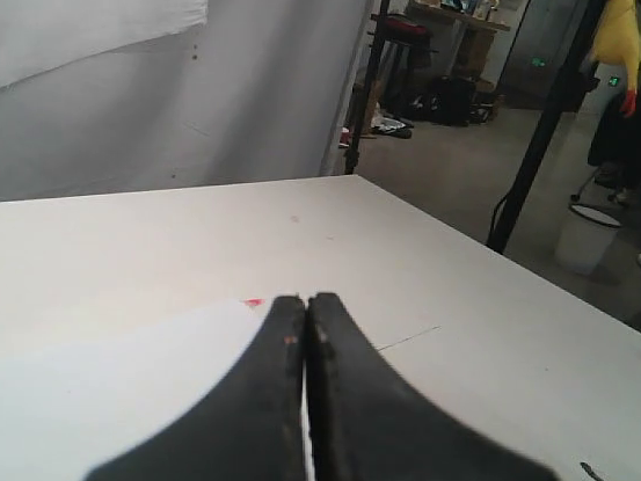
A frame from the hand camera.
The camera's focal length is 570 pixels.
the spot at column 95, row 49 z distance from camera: 92.4 cm.
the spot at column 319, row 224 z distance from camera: 84.3 cm.
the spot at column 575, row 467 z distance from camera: 51.3 cm.
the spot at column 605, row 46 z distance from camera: 107.5 cm.
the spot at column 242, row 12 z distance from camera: 107.4 cm.
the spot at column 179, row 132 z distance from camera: 111.4 cm.
